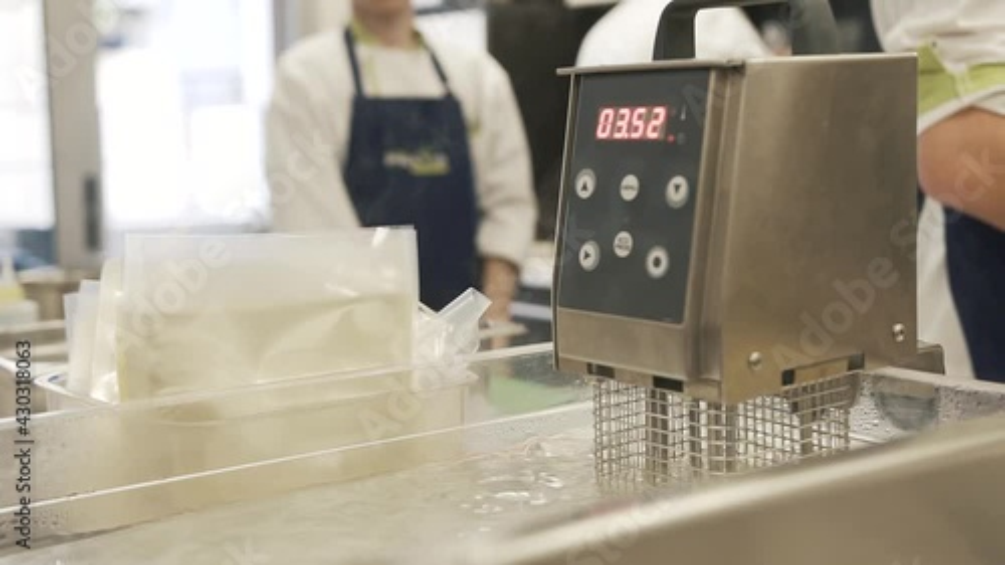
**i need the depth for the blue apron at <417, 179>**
About 307 centimetres.

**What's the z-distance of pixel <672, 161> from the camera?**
About 134 centimetres.

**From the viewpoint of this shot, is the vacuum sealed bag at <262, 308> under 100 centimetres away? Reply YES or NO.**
NO.

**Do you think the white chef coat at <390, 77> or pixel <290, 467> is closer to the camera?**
Pixel <290, 467>.

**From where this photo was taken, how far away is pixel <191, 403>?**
About 146 centimetres.

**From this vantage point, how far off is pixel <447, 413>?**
About 153 centimetres.

